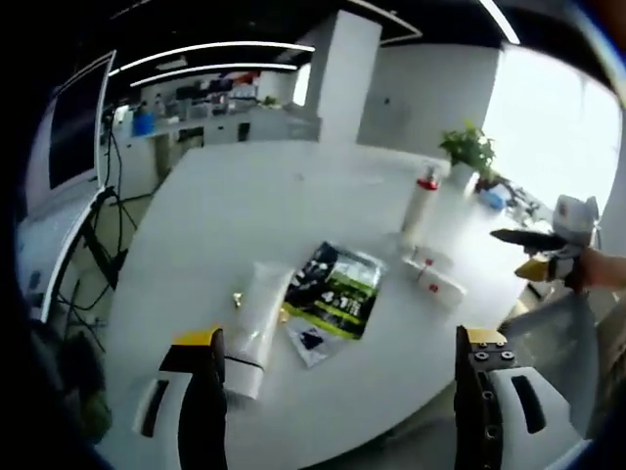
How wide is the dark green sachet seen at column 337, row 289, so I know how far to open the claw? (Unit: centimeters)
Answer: Looks like 11.5 cm.
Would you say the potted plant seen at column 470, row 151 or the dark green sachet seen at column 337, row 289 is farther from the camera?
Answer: Farther: the potted plant
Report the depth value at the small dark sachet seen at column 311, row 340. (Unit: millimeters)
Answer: I'd estimate 215 mm.
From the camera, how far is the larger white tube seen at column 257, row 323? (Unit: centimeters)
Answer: I'd say 19.4 cm.
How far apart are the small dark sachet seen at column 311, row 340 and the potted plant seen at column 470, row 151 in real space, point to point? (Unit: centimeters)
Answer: Best guess: 110.2 cm.
